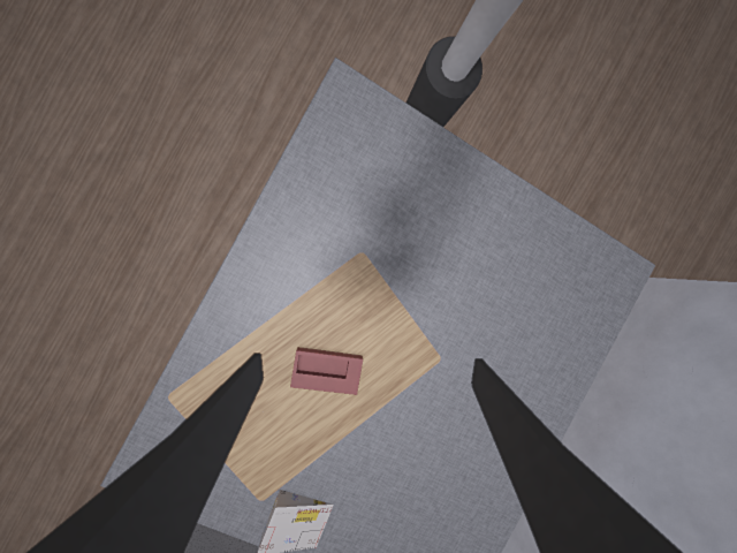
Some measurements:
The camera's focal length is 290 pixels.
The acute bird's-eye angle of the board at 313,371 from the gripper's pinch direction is 9°.
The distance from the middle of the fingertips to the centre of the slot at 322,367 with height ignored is 12 centimeters.
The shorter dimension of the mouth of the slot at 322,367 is 3 centimeters.
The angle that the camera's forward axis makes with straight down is 8°.
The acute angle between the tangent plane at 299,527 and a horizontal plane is 21°.
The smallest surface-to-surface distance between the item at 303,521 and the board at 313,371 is 17 centimeters.
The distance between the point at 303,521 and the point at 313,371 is 24 centimeters.
